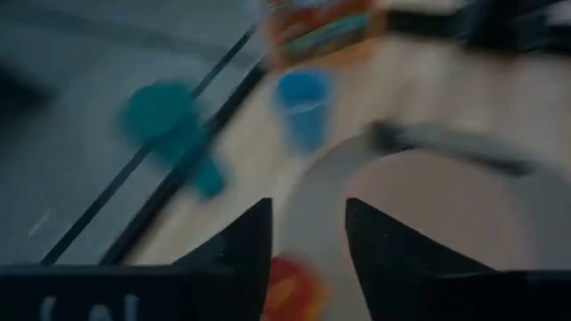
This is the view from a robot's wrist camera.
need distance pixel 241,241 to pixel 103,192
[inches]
69.7 inches.
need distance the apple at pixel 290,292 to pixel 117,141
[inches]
72.2 inches.
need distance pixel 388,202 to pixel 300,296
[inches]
7.2 inches.
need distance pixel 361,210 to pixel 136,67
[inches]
98.3 inches.
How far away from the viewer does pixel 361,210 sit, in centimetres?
9.2 centimetres.
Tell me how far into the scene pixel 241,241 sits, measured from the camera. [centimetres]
7.1 centimetres.
